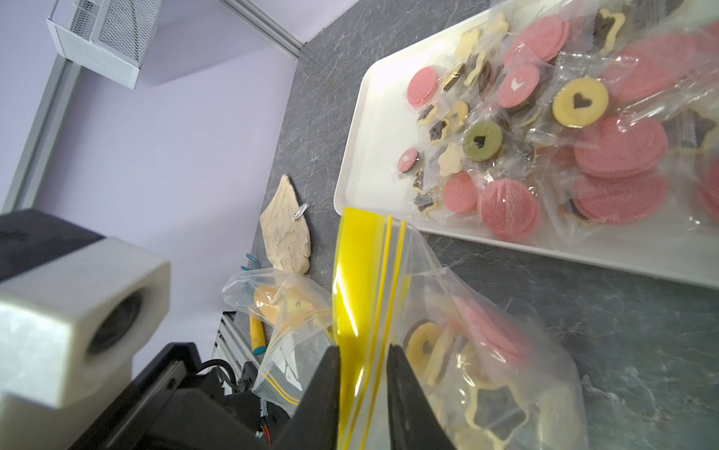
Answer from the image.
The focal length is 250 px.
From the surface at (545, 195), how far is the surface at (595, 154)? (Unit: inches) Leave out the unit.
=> 1.5
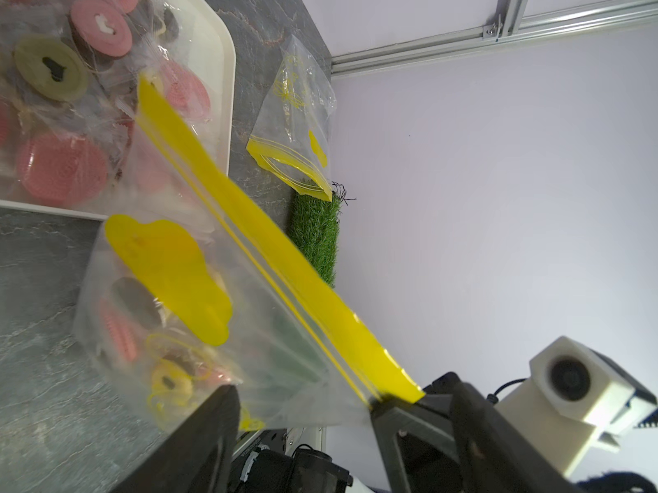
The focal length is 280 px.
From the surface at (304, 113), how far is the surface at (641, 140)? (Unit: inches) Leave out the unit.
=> 25.4
